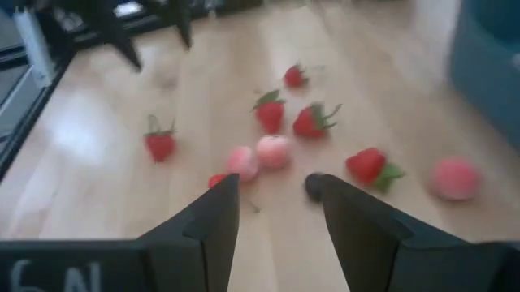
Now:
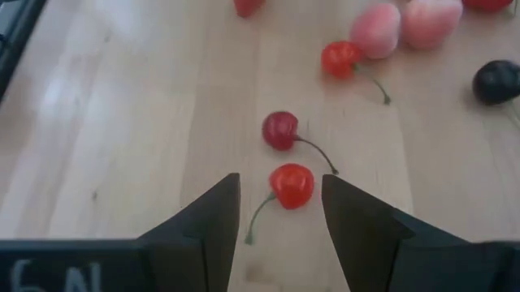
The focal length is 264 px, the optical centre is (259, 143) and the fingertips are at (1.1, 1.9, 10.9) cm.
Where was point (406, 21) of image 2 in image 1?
[258, 155]
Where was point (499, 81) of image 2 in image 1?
[315, 187]
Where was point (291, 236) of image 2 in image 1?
out of view
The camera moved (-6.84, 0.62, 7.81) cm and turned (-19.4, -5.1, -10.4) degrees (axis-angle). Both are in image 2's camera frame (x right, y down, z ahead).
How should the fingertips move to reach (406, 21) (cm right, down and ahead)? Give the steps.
Match in image 1: (258, 155)
Lens distortion: small
Without the rotation = (258, 155) rotated by (19.4, 5.1, 10.4) degrees = (288, 65)
Shift in x = 288 − 406 = -118 px
Pixels from centre = 288 − 259 = 29 px
Depth = (focal length × move right − pixels from centre × move ahead) ÷ shift = (264 × (-6.84) − 29 × 7.81) ÷ (-118) = (-1805.76 − 226.49) ÷ (-118) = -2032.25 ÷ (-118) = 17.2 cm
Right of the camera ≈ 9.7 cm
Down from the camera ≈ -8.1 cm
From the fingertips = (right, down, depth) − fingertips = (9.7, -8.1, 17.2) − (1.1, 1.9, 10.9) = (8.6, -10.0, 6.3) cm
Would the fingertips close on that exact spot? no
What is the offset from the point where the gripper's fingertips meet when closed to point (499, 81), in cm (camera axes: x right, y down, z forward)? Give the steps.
Match in image 1: (315, 187)
Lens distortion: small
Without the rotation = (315, 187) rotated by (19.4, 5.1, 10.4) degrees = (339, 109)
Shift in x = 339 − 499 = -160 px
Pixels from centre = 339 − 259 = 80 px
Depth = (focal length × move right − pixels from centre × move ahead) ÷ shift = (264 × (-6.84) − 80 × 7.81) ÷ (-160) = (-1805.76 − 624.8) ÷ (-160) = -2430.56 ÷ (-160) = 15.2 cm
Right of the camera ≈ 14.0 cm
Down from the camera ≈ -3.6 cm
From the fingertips = (right, down, depth) − fingertips = (14.0, -3.6, 15.2) − (1.1, 1.9, 10.9) = (12.9, -5.5, 4.3) cm
Would the fingertips close on that exact spot? no
